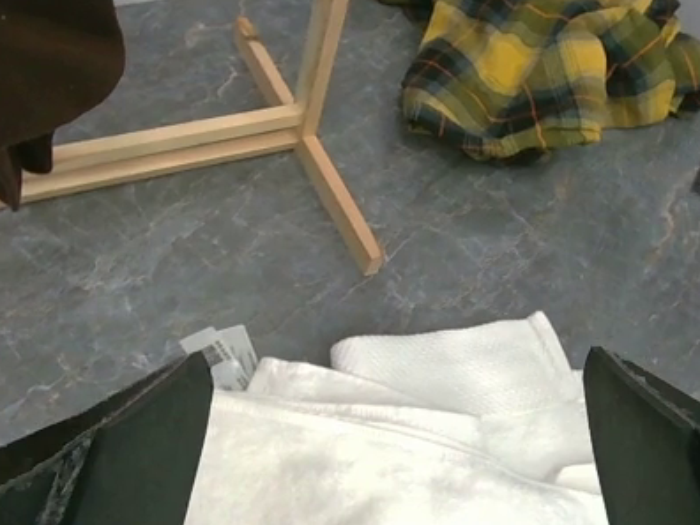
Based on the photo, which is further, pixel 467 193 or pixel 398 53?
pixel 398 53

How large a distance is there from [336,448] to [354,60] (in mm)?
401

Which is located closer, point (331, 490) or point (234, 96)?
point (331, 490)

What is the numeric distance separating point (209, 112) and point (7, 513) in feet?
1.768

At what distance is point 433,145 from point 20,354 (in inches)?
14.64

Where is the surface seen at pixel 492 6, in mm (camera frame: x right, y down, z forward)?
(139, -248, 667)

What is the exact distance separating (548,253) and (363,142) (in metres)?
0.187

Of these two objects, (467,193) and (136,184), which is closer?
(136,184)

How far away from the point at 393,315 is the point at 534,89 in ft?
0.837

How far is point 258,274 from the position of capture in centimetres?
50.8

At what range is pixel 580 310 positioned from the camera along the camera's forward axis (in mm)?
553

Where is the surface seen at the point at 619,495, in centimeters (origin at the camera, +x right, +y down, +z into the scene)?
(4.9, 4.2, 12.1)

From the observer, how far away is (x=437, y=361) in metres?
0.485

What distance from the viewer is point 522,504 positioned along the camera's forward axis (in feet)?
1.335

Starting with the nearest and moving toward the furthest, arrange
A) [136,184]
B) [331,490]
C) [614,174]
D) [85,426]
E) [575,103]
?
[85,426]
[331,490]
[136,184]
[575,103]
[614,174]

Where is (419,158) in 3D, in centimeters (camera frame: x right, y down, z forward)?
(6.3, -9.2, 61.2)

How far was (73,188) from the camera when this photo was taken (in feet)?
1.659

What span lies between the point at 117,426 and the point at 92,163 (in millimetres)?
423

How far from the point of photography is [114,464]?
10.3 centimetres

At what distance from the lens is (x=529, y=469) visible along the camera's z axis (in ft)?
1.470

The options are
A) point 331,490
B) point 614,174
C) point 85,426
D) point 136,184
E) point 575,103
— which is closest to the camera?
point 85,426

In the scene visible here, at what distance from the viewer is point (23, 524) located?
0.080 metres

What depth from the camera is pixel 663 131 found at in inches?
28.19
